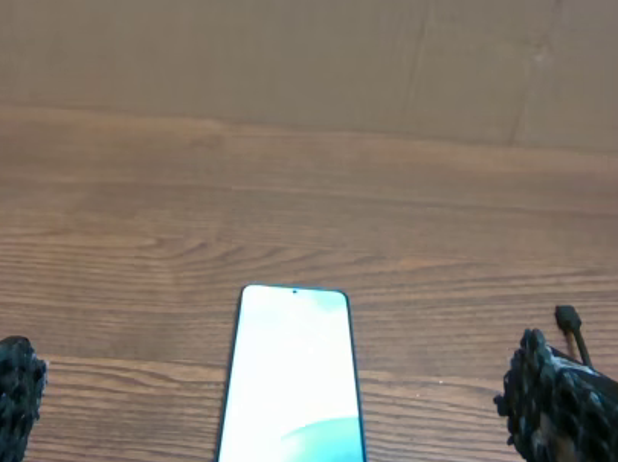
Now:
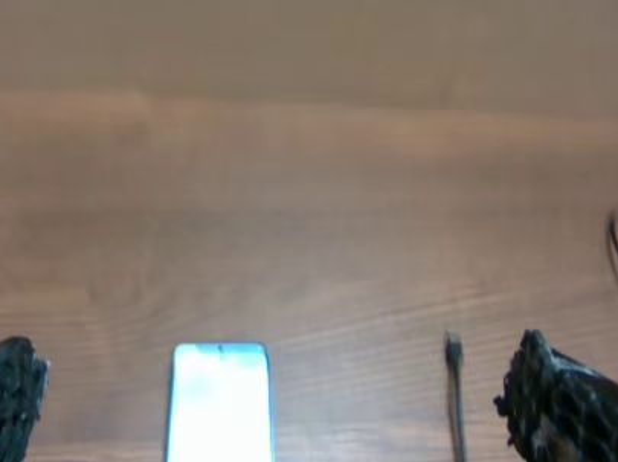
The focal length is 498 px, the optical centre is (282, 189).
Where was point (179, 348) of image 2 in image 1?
[248, 287]
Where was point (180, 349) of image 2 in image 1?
[250, 289]
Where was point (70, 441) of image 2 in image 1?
[121, 353]
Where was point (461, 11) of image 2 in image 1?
[517, 39]
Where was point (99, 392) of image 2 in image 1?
[158, 315]
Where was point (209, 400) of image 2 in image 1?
[281, 326]
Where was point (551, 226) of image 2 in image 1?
out of view
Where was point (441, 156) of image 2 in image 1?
[515, 174]
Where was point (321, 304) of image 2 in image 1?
[402, 267]
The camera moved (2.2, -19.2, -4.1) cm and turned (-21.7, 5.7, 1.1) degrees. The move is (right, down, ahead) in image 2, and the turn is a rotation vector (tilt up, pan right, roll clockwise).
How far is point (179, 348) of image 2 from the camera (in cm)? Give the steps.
In image 1: (248, 287)
Lens distortion: small
Corrected for the turn = (248, 287) rotated by (21.7, -5.7, -1.1) degrees = (197, 97)
Parallax in y = 97 − 348 = -251 px
Pixels from centre = 97 − 189 = -92 px
Depth = (focal length × move down − pixels from centre × move ahead) / parallax = (498 × (-19.2) − (-92) × (-4.1)) / (-251) = (-9561.6 − 377.2) / (-251) = -9938.8 / (-251) = 39.6 cm
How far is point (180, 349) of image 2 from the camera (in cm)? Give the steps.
In image 1: (250, 289)
Lens distortion: small
Corrected for the turn = (250, 289) rotated by (21.7, -5.7, -1.1) degrees = (199, 99)
Parallax in y = 99 − 349 = -250 px
Pixels from centre = 99 − 189 = -90 px
Depth = (focal length × move down − pixels from centre × move ahead) / parallax = (498 × (-19.2) − (-90) × (-4.1)) / (-250) = (-9561.6 − 369) / (-250) = -9930.6 / (-250) = 39.7 cm
